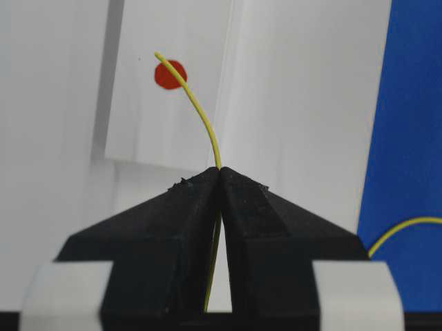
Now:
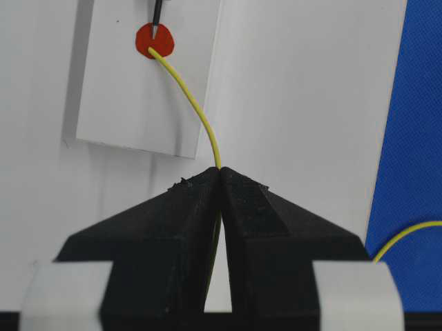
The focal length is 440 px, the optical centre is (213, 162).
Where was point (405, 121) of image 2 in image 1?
[389, 131]
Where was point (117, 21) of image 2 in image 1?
[138, 58]
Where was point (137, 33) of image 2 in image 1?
[155, 69]
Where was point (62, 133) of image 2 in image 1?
[93, 153]
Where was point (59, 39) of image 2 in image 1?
[88, 74]
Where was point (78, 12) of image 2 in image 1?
[104, 50]
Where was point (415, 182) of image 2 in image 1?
[400, 184]
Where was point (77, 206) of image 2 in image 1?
[107, 215]
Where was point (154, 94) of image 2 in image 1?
[171, 118]
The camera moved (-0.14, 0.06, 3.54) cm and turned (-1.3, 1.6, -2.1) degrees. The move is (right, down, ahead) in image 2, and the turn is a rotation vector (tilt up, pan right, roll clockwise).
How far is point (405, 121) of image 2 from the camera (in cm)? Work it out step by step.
Match in image 1: (389, 131)
Lens distortion: small
With the camera's turn undone = (389, 131) rotated by (1.3, -1.6, 2.1) degrees = (376, 128)
Shift in x = 376 - 405 = -29 px
Pixels from centre = 376 - 213 = 163 px
Depth = (focal length * move right - pixels from centre * move ahead) / shift = (440 * (-0.14) - 163 * 3.54) / (-29) = (-61.6 - 577.02) / (-29) = -638.62 / (-29) = 22.0 cm
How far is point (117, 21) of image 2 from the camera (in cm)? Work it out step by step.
Match in image 1: (138, 58)
Lens distortion: small
With the camera's turn undone = (138, 58) rotated by (1.3, -1.6, 2.1) degrees = (129, 44)
Shift in y = 44 - 21 = 23 px
Pixels from centre = 44 - 162 = -118 px
Depth = (focal length * move down - pixels from centre * move ahead) / shift = (440 * 0.06 - (-118) * 3.54) / 23 = (26.4 - (-417.72)) / 23 = 444.12 / 23 = 19.3 cm
